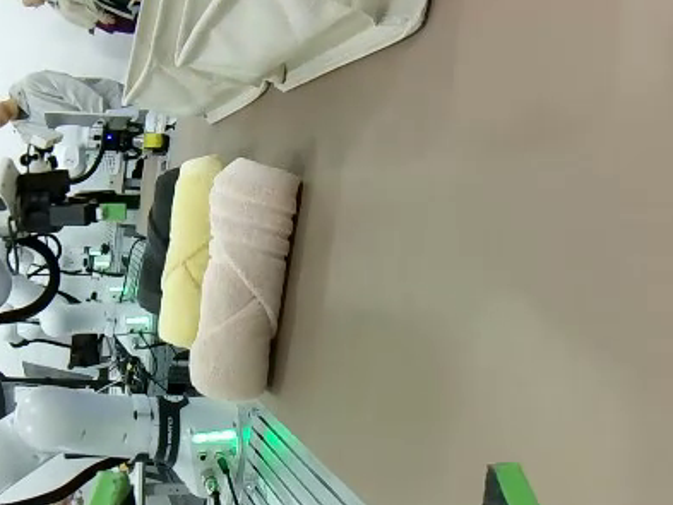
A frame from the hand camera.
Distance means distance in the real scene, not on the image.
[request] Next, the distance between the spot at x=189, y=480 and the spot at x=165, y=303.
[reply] About 19.2 inches, straight-line.
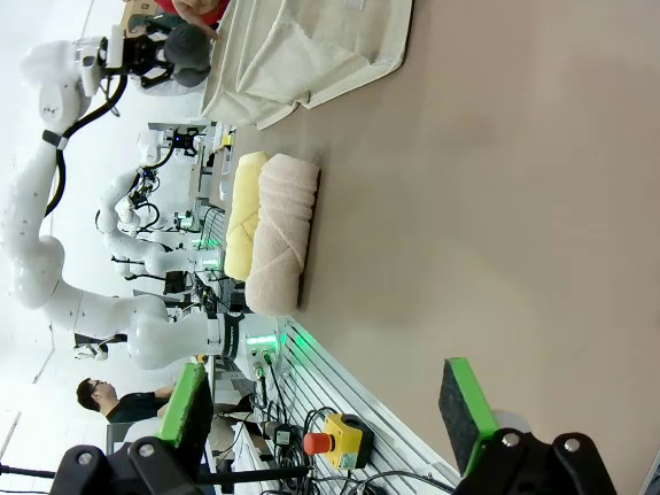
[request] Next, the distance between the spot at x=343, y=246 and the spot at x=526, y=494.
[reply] About 15.4 inches, straight-line.
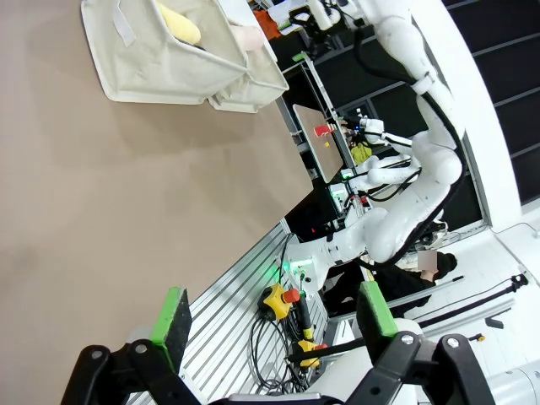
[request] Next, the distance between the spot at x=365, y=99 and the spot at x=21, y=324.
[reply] About 185.3 inches, straight-line.
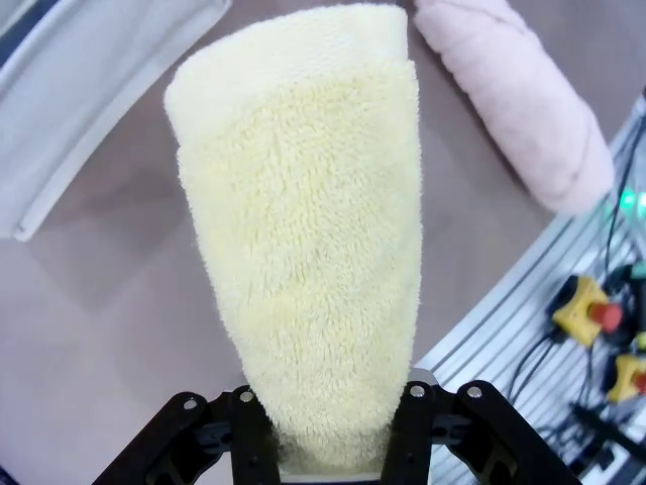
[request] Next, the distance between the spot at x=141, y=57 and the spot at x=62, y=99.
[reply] About 2.6 inches, straight-line.
